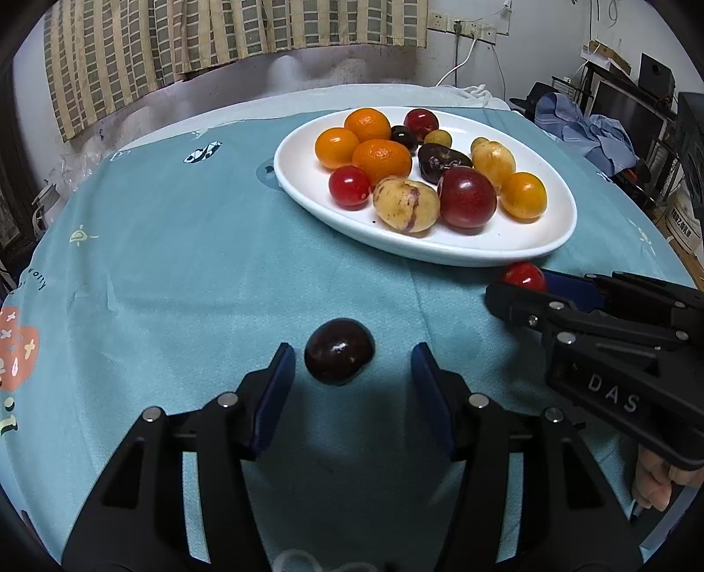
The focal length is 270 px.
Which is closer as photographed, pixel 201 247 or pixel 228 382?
pixel 228 382

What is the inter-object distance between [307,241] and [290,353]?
0.265ft

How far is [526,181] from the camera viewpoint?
6.22 inches

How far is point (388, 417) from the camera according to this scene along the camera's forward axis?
105mm

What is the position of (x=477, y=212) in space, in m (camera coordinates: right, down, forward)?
(0.077, -0.041, 0.149)

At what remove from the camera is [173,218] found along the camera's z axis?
0.636ft

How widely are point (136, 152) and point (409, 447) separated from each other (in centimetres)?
56.4

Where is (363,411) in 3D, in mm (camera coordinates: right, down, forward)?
(5, 57, 107)

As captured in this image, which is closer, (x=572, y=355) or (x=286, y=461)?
(x=572, y=355)

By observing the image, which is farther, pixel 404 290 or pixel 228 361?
pixel 404 290

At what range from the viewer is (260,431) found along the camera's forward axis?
0.067 m

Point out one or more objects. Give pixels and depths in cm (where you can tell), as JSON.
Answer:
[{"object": "dark cherry", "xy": [338, 357], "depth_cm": 10.9}, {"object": "plate", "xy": [308, 193]}, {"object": "cloth", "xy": [199, 263], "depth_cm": 16.1}]

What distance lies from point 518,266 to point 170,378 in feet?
0.633

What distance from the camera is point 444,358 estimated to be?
4.75 inches

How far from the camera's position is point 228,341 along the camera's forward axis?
0.127 m

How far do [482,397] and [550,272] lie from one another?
0.101 m

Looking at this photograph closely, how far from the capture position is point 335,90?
0.437m

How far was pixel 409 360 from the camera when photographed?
12.1 centimetres
